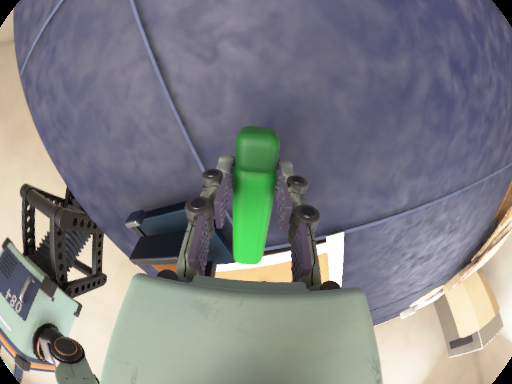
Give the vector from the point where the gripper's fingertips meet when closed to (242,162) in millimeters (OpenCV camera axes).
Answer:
(-8, -11, -19)

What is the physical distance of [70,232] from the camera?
367mm

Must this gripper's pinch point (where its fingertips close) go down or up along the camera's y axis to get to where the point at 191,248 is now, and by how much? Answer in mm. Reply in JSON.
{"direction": "down", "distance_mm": 33}

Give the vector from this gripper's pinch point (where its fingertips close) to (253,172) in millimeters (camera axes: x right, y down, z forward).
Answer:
(-1, -5, -10)

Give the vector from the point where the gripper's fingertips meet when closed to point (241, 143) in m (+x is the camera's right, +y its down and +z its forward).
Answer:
(-0.008, -0.022, -0.026)

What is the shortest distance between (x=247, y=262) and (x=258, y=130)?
0.470 feet

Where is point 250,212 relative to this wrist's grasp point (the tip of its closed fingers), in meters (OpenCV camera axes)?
(-0.003, 0.025, 0.010)

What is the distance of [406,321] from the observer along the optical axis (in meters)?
1.449

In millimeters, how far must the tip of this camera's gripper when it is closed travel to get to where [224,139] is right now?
78

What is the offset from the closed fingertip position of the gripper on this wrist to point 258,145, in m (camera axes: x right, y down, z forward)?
(0.003, -0.021, -0.027)

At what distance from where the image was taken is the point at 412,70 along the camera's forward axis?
0.401ft

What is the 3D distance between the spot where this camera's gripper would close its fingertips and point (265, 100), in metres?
0.086

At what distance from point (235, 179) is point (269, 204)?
0.035 m

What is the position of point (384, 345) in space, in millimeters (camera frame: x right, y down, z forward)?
(1673, 1998, 1356)

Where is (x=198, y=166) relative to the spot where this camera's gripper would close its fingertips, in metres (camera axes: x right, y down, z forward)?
(-0.068, -0.022, 0.073)

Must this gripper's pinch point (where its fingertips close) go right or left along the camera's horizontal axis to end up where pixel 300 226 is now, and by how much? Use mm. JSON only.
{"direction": "right", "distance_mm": 24}

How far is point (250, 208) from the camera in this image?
14.7 cm

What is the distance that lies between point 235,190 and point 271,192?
0.028 m

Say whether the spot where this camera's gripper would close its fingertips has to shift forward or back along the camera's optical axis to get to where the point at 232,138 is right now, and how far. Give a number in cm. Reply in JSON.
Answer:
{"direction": "forward", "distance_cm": 5.1}

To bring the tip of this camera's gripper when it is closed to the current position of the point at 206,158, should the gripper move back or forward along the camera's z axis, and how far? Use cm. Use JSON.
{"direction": "forward", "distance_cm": 6.6}
